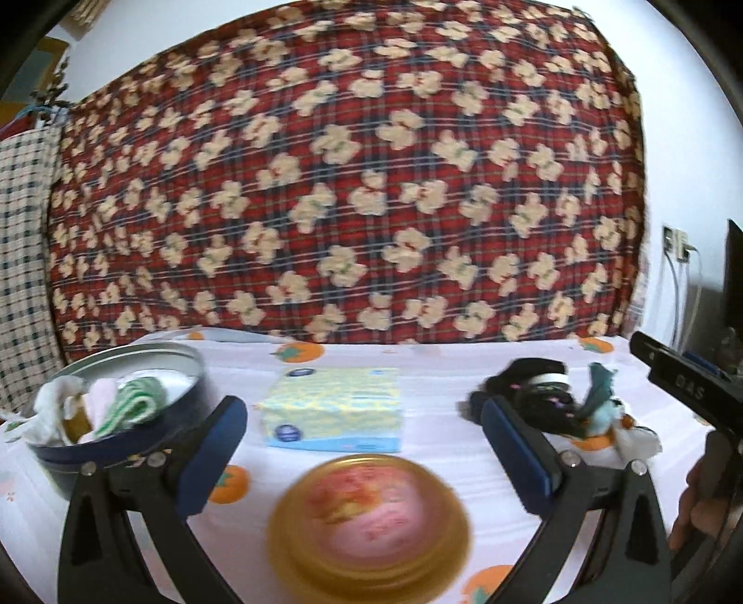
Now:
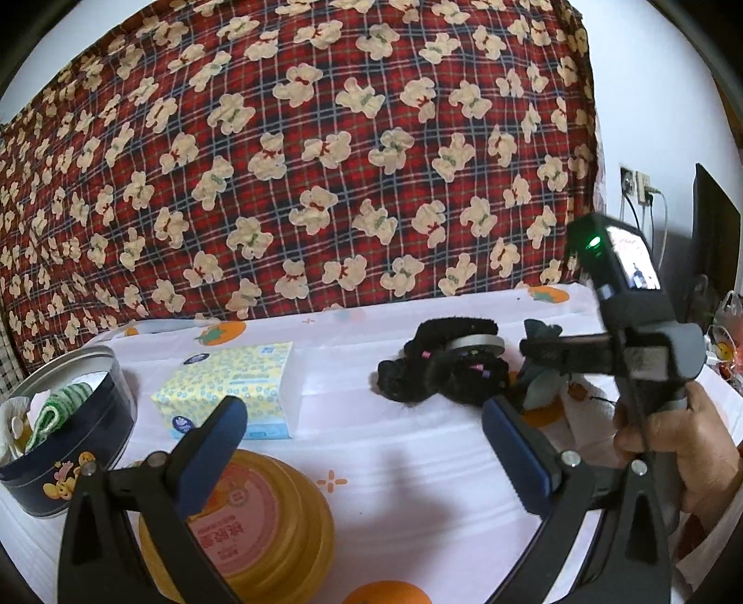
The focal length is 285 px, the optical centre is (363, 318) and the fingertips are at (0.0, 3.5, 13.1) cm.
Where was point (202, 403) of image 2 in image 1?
[321, 414]
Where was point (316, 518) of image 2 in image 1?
[462, 514]
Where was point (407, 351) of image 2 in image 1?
[488, 385]
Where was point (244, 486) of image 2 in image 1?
[399, 485]
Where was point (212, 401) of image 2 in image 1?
[334, 413]
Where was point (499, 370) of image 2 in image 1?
[568, 402]
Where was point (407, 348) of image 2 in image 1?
[488, 382]
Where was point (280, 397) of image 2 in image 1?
[402, 414]
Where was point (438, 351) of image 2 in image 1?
[522, 385]
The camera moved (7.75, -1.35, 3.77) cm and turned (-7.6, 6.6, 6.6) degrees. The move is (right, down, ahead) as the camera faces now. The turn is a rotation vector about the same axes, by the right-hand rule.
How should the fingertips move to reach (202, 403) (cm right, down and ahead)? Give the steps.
Same point in image 1: (321, 414)
Lens distortion: too large to triangulate
Depth ≈ 20.1 cm
Right of the camera ≈ -13.3 cm
Down from the camera ≈ 7.0 cm
From the fingertips = (right, down, depth) - fingertips = (-13.3, 7.0, 20.1) - (0.0, 3.5, 13.1) = (-13.3, 3.5, 7.0) cm
Between the fingers? no
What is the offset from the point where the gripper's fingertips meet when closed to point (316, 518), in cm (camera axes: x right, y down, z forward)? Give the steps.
Same point in image 1: (462, 514)
Lens distortion: too large to triangulate
Depth ≈ 11.5 cm
Right of the camera ≈ -2.3 cm
Down from the camera ≈ 10.0 cm
From the fingertips = (right, down, depth) - fingertips = (-2.3, 10.0, 11.5) - (0.0, 3.5, 13.1) = (-2.3, 6.5, -1.6) cm
Between the fingers? no
